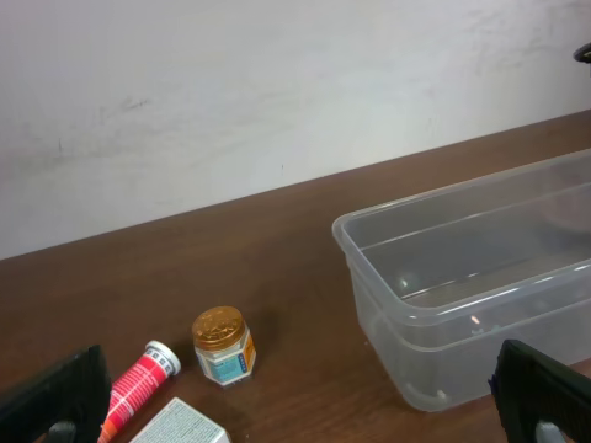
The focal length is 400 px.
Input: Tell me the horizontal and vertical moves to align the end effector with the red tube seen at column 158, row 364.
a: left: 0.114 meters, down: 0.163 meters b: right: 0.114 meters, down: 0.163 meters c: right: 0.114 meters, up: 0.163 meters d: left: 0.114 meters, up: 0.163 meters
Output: a
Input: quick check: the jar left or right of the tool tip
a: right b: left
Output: b
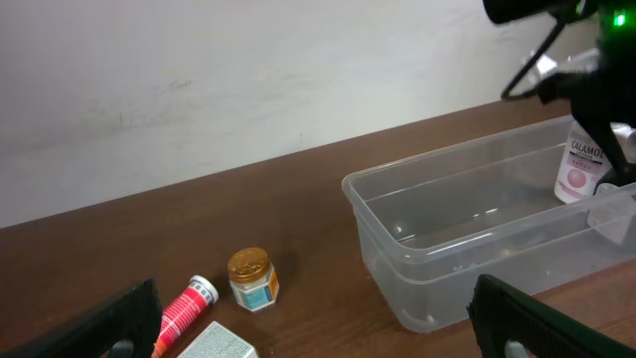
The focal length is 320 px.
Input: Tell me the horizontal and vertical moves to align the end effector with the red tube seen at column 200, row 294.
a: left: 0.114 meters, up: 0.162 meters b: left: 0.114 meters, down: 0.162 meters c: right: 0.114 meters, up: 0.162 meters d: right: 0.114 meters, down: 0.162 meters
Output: b
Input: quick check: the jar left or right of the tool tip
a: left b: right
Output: a
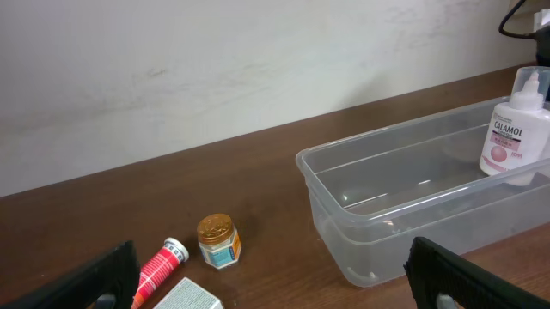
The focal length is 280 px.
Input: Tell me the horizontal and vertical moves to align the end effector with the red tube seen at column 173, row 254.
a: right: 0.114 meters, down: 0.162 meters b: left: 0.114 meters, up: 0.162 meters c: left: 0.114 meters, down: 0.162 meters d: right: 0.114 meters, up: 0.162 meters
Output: c
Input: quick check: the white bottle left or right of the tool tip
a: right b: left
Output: a
